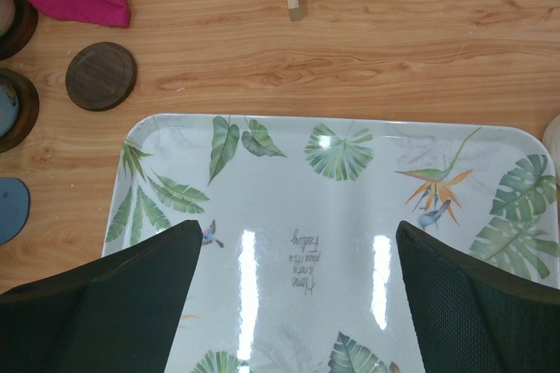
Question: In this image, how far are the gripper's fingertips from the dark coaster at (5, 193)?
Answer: 43.0 cm

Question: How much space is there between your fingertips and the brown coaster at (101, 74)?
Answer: 38.7 cm

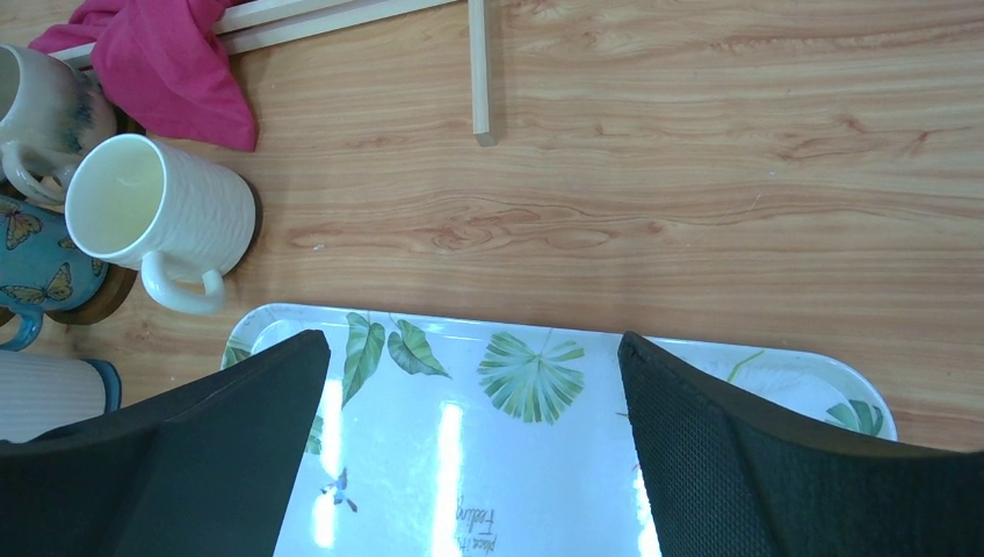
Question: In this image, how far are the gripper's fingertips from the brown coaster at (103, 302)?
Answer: 44.2 cm

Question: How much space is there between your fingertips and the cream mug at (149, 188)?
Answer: 35.9 cm

